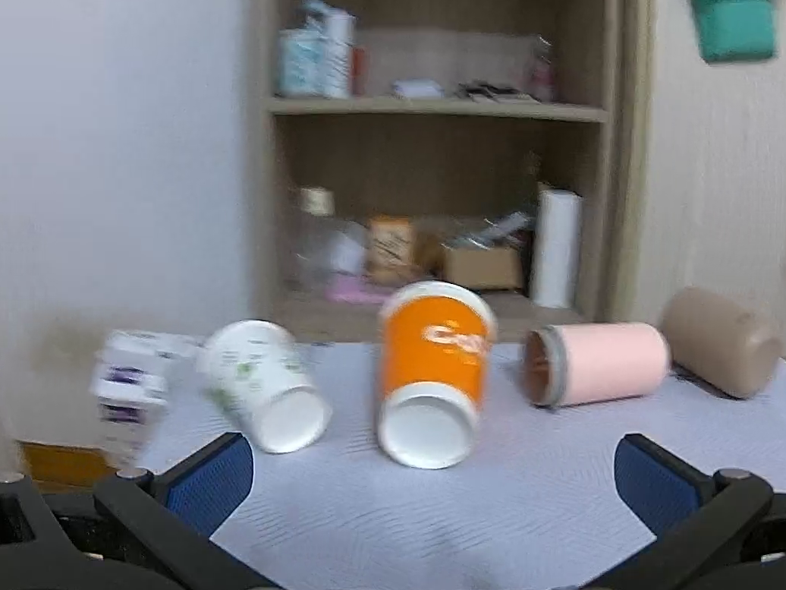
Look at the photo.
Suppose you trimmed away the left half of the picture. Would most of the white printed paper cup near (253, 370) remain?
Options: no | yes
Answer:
no
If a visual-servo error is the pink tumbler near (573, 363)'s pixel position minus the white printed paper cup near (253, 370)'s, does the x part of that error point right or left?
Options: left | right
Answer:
right
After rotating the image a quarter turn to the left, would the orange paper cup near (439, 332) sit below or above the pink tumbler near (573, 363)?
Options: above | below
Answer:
below
